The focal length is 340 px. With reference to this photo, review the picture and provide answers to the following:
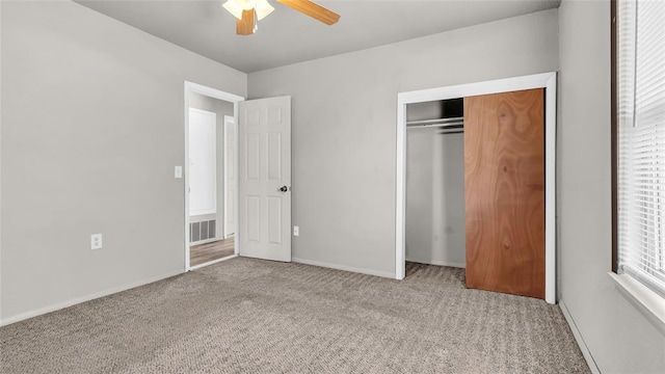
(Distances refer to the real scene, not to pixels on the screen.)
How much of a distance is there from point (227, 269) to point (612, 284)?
11.2 ft

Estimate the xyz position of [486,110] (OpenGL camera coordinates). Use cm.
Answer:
(142, 70, -310)

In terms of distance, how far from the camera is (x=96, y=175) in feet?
9.52

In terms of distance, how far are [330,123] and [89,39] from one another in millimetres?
2358

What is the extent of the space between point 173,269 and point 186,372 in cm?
202

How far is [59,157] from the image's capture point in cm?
266

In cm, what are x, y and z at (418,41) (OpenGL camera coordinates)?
(87, 148, -340)

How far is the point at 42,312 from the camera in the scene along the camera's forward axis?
2.56 meters

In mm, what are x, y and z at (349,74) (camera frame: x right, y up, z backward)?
(193, 1272, -3799)

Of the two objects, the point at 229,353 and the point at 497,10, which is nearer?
the point at 229,353

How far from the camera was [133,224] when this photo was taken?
126 inches

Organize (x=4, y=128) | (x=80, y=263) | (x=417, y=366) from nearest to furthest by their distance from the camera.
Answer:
(x=417, y=366) → (x=4, y=128) → (x=80, y=263)

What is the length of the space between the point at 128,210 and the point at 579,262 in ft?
11.9

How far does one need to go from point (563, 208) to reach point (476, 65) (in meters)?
1.46

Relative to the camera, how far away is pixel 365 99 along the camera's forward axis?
12.1 feet

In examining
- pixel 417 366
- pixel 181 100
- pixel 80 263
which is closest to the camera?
pixel 417 366

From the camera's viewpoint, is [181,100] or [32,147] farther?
[181,100]

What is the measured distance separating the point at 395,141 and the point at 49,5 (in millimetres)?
3127

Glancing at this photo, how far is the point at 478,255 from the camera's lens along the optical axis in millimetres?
3174

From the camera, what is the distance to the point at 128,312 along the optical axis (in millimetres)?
2605

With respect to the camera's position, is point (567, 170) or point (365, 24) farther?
point (365, 24)

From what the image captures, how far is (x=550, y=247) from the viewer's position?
9.33ft

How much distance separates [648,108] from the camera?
1.21m
